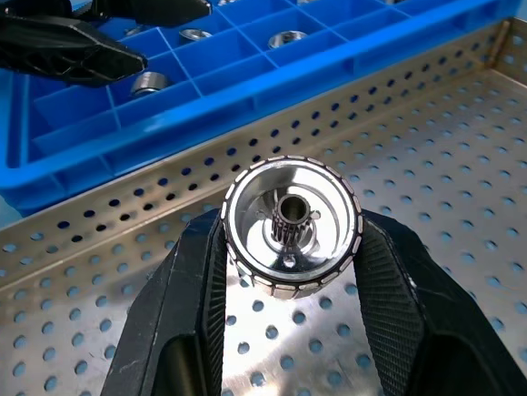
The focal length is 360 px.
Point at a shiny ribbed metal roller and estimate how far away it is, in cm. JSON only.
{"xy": [291, 212], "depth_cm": 8.8}
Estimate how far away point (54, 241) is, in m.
0.202
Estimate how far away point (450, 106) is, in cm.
25.4
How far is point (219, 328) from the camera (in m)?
0.071
